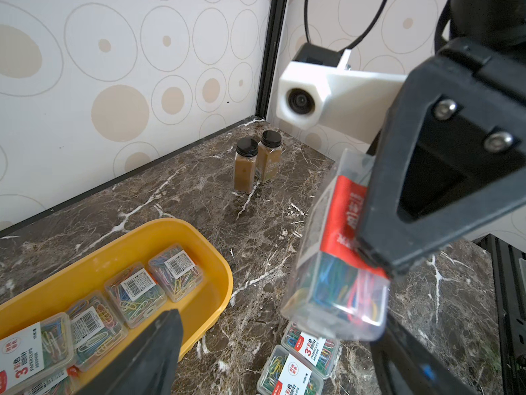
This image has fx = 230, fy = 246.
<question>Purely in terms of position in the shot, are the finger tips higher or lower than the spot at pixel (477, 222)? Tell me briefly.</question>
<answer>The finger tips are lower in the shot.</answer>
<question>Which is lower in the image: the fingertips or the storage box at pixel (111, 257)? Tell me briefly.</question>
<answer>The fingertips are lower in the image.</answer>
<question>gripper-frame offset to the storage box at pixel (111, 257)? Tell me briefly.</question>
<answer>It's 21.4cm to the left, 11.6cm down and 16.7cm forward.</answer>
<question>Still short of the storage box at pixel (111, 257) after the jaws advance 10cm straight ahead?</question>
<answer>yes</answer>
